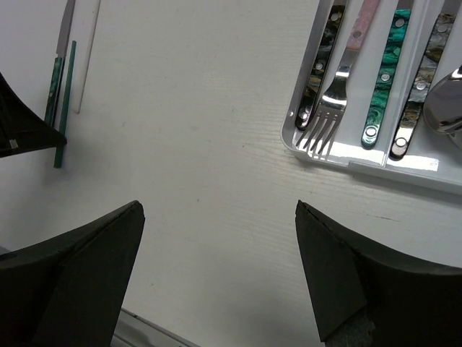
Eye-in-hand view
Compared with the fingertips, the teal-handled knife seen at (65, 32) sits off to the side by 24.5 cm left.
For the fingers to line up with the white tray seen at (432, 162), the hand should shift 15.8 cm right.
The distance from the camera to the teal-handled knife seen at (65, 32) comes out to 42.0 cm.
The along-axis distance from the fingertips to the white tray works out to 6.3 cm.
